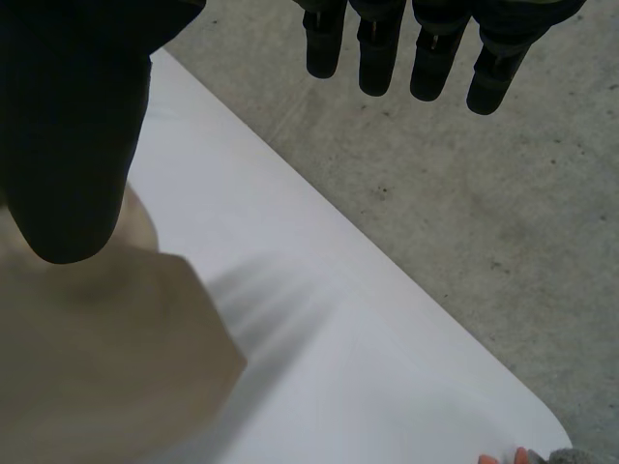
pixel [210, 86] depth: 70 centimetres.
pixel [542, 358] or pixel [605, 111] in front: Pixel [605, 111].
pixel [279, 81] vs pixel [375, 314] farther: Pixel [279, 81].
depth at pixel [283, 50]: 63 centimetres.
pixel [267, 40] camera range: 64 centimetres.
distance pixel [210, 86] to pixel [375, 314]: 51 centimetres.
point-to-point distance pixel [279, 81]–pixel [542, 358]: 61 centimetres.
